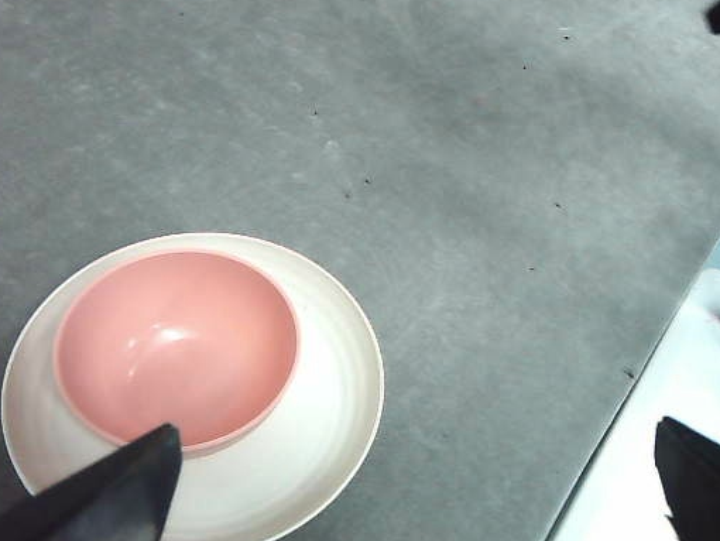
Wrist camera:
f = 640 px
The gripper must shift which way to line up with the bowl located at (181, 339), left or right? Left, as far as I can tell.
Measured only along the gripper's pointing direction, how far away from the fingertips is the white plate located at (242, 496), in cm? Looks like 18.4 centimetres.
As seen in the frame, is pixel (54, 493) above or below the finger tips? Pixel (54, 493) appears below the finger tips in the frame.
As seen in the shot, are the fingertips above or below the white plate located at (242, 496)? In the shot, the fingertips are above the white plate located at (242, 496).
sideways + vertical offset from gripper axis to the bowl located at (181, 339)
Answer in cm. The gripper should go 14.5 centimetres to the left and 9.6 centimetres down.
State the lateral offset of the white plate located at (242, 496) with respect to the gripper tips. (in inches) Approximately 3.9 inches to the left.
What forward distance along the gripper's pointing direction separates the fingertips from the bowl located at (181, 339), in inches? Roughly 9.8 inches ahead of the tips.
